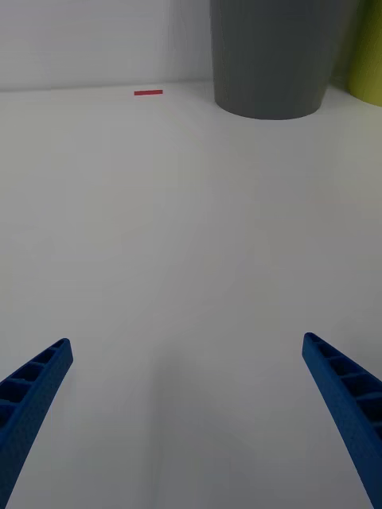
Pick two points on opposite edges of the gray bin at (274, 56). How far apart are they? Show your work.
Real span: about 15.7 cm
Edge pixels: (212, 60), (337, 60)
Span in the image = 337 - 212 = 125 px
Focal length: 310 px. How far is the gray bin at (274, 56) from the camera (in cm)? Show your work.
Depth = focal length * real span / span in the image = 310 * 15.7 / 125 = 38.9 cm
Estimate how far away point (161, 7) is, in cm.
44.8
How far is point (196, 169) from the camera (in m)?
0.327
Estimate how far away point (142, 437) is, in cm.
15.4
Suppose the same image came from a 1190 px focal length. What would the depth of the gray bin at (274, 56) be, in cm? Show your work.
Depth = focal length * real span / span in the image = 1190 * 15.7 / 125 = 149.5 cm
